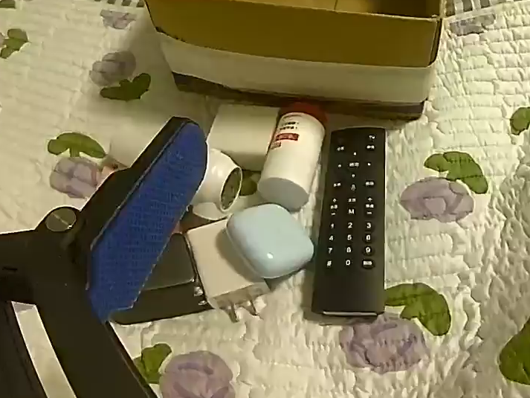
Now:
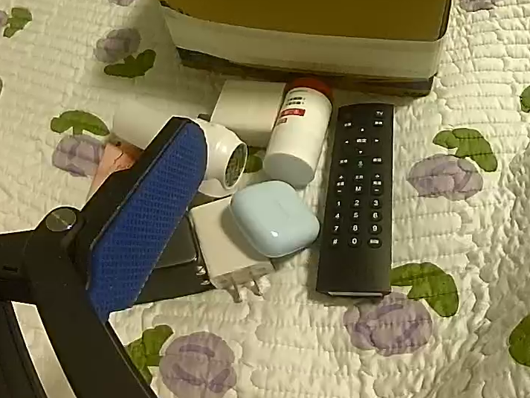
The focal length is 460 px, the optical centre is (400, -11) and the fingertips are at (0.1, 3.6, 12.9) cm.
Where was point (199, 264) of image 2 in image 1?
[197, 285]
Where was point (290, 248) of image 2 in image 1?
[285, 270]
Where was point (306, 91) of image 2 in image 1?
[299, 115]
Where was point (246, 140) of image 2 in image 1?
[241, 164]
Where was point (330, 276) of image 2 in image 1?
[325, 296]
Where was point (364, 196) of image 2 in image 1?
[357, 219]
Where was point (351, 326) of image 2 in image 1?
[346, 345]
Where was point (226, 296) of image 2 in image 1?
[223, 316]
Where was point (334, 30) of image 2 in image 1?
[326, 57]
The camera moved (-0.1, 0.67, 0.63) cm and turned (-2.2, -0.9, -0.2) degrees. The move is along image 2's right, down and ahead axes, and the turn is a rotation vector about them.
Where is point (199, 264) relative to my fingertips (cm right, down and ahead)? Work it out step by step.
In image 1: (197, 285)
Lens distortion: too large to triangulate
Depth by eye ≈ 20.9 cm
Right of the camera ≈ -11.4 cm
Down from the camera ≈ 15.6 cm
Offset = (right, down, depth) - fingertips = (-11.4, 15.6, 20.9) - (0.1, 3.6, 12.9) = (-11.5, 12.0, 8.0) cm
Between the fingers? no
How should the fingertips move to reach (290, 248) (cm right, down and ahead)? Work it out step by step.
In image 1: (285, 270)
Lens distortion: too large to triangulate
Depth by eye ≈ 22.7 cm
Right of the camera ≈ -6.3 cm
Down from the camera ≈ 14.8 cm
Offset = (right, down, depth) - fingertips = (-6.3, 14.8, 22.7) - (0.1, 3.6, 12.9) = (-6.4, 11.2, 9.8) cm
Between the fingers? no
